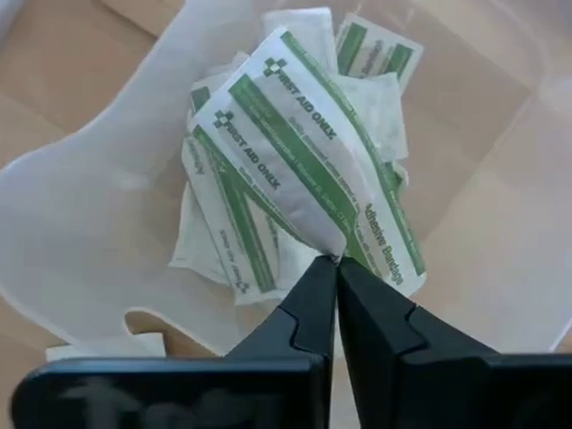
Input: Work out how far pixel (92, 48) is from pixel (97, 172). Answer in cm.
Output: Best guess: 5.2 cm.
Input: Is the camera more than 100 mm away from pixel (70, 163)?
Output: Yes.
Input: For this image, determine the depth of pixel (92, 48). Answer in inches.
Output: Pixel (92, 48) sits about 6.5 in away.
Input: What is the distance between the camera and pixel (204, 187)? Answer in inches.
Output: I'd say 6.1 in.
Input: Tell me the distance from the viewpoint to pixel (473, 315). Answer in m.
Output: Roughly 0.182 m from the viewpoint.
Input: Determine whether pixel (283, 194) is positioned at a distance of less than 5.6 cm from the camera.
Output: No.
